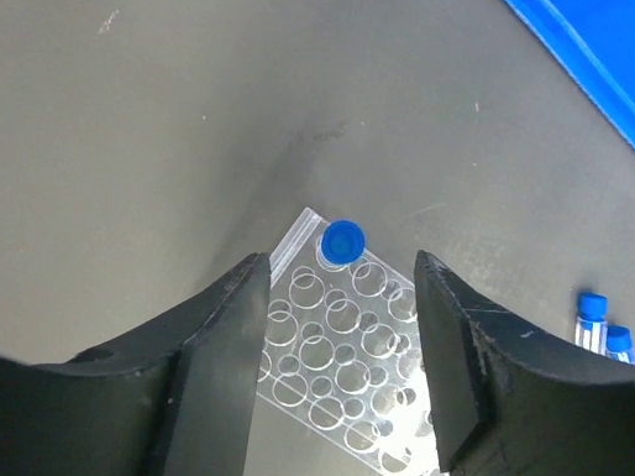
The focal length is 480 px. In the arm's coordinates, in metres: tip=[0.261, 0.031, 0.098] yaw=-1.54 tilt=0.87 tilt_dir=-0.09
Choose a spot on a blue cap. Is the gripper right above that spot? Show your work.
Blue cap: pixel (344, 242)
Where the gripper would land: (340, 265)
Offset right in the image ~ 0.000 m
Offset up in the image ~ 0.008 m
Image right, in the arm's axes = (cos(yaw), sin(yaw)) = (cos(-1.54), sin(-1.54)) = (0.031, -1.000)
Image up, in the arm's axes = (-sin(yaw), cos(yaw)) = (1.000, 0.031)
Move = offset right * image right + offset up * image up = 0.000 * (0.031, -1.000) + 0.008 * (1.000, 0.031) = (0.008, 0.000) m
New position = tip + move = (0.261, 0.031) + (0.008, 0.000) = (0.269, 0.031) m
Distance to move = sqrt(0.008**2 + 0.000**2) = 0.008 m
Lined up (within 0.02 m)? 0.008 < 0.02, so yes
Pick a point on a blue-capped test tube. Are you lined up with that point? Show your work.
Blue-capped test tube: pixel (593, 307)
Where the gripper would land: (340, 265)
Offset right in the image ~ 0.137 m
Offset up in the image ~ -0.033 m
Image right, in the arm's axes = (cos(yaw), sin(yaw)) = (cos(-1.54), sin(-1.54)) = (0.031, -1.000)
Image up, in the arm's axes = (-sin(yaw), cos(yaw)) = (1.000, 0.031)
Move = offset right * image right + offset up * image up = 0.137 * (0.031, -1.000) + (-0.033) * (1.000, 0.031) = (-0.029, -0.138) m
New position = tip + move = (0.261, 0.031) + (-0.029, -0.138) = (0.232, -0.107) m
Distance to move = sqrt((-0.029)**2 + (-0.138)**2) = 0.141 m
Lined up (within 0.02 m)? 0.141 >= 0.02, so no
